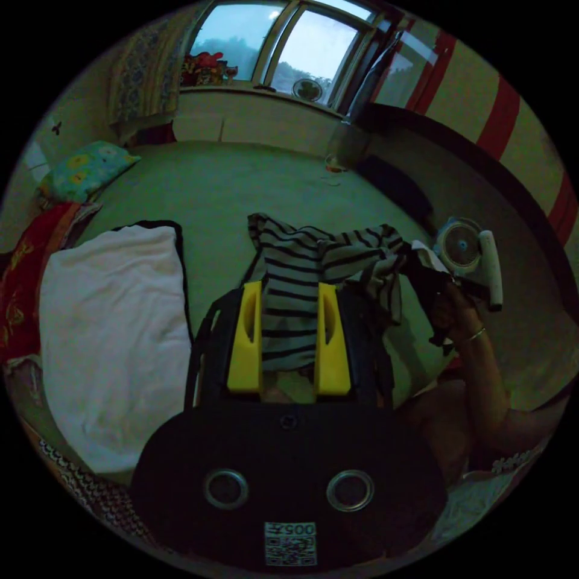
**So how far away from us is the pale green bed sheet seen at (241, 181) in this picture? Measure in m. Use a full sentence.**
The distance between the lens and the pale green bed sheet seen at (241, 181) is 0.704 metres.

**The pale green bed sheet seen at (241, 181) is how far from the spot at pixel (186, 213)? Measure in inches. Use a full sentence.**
Measured point to point, the spot at pixel (186, 213) and the pale green bed sheet seen at (241, 181) are 14.6 inches apart.

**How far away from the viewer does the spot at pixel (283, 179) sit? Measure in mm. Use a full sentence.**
The estimated depth of the spot at pixel (283, 179) from the camera is 835 millimetres.

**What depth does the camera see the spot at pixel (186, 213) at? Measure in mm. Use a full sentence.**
From where the picture was taken, the spot at pixel (186, 213) is about 487 millimetres away.

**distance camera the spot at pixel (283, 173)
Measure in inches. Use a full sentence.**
From the viewpoint of this photo, the spot at pixel (283, 173) is 35.3 inches away.

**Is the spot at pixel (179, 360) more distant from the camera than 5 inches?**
yes

